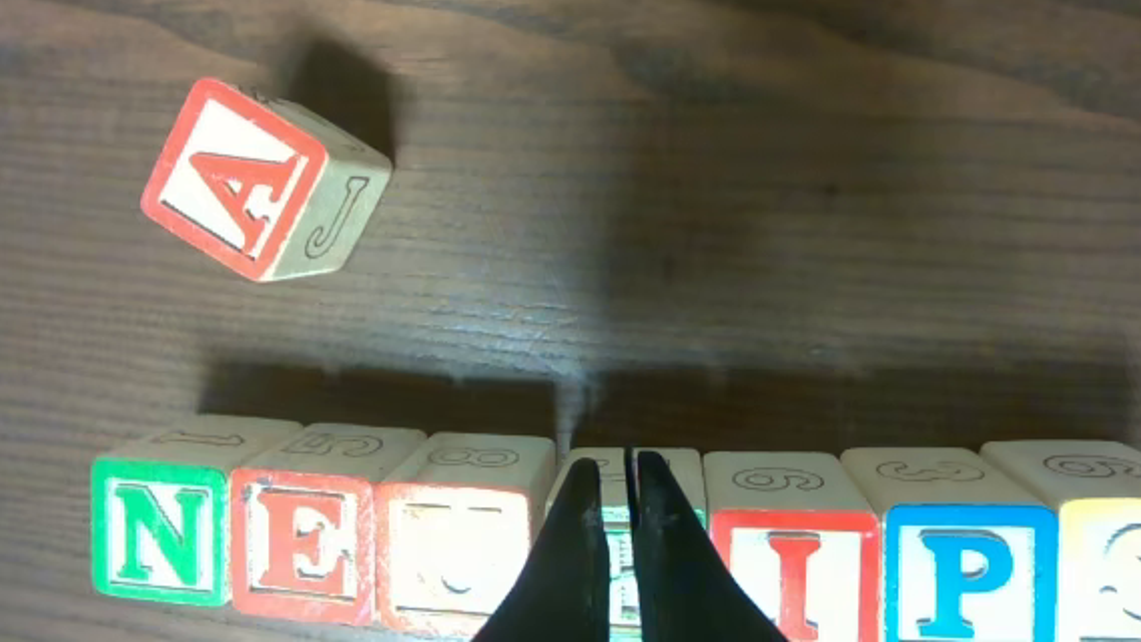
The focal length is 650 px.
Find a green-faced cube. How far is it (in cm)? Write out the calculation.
Pixel: (161, 528)
Opposite edges: (181, 601), (198, 416)
Size in pixels = √((198 − 181)² + (601 − 416)²) = 186 px
Real size ≈ 3.9 cm
Depth = focal length × real size ÷ size in pixels = 650 × 3.9 ÷ 186 = 13.6 cm
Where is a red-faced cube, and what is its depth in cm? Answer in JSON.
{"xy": [791, 512], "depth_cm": 11.6}
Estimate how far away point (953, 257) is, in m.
0.139
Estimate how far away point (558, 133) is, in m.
0.145
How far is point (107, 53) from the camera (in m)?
0.155
